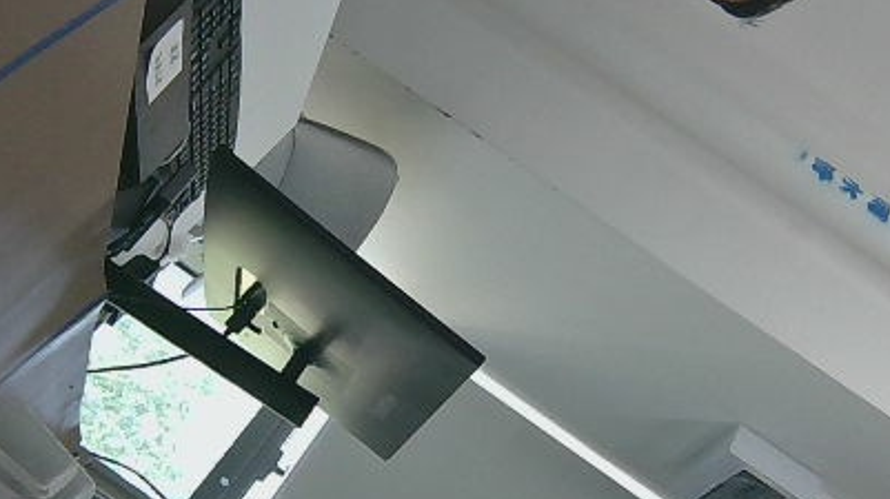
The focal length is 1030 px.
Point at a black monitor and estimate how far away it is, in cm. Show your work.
Pixel: (302, 298)
Opposite edges: (205, 224), (435, 410)
Size in the image = sqrt((435 - 205)^2 + (410 - 224)^2) = 296 px
Physical size ≈ 31.2 cm
Depth = focal length * physical size / size in the image = 1030 * 31.2 / 296 = 108.6 cm
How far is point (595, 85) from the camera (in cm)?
248.6
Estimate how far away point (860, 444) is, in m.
2.377
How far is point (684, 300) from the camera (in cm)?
234.4
